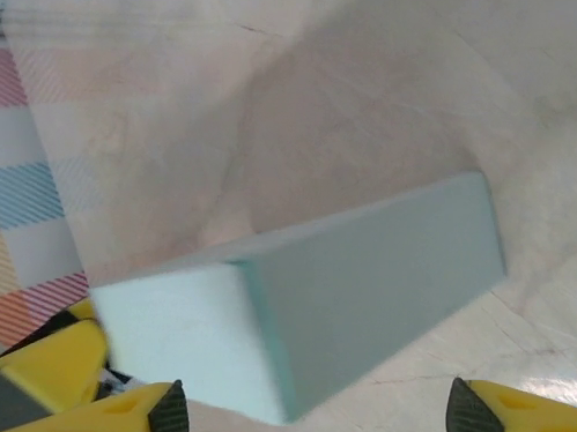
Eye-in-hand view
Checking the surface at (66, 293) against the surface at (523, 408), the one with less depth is the surface at (523, 408).
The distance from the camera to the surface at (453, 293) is 5.5 inches.
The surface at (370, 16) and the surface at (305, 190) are 3.5 inches apart.
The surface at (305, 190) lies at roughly 9.2 inches from the camera.
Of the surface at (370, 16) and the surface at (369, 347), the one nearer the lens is the surface at (369, 347).
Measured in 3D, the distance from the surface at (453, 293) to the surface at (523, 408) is 2.8 inches.
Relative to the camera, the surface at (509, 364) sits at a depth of 6.6 inches.
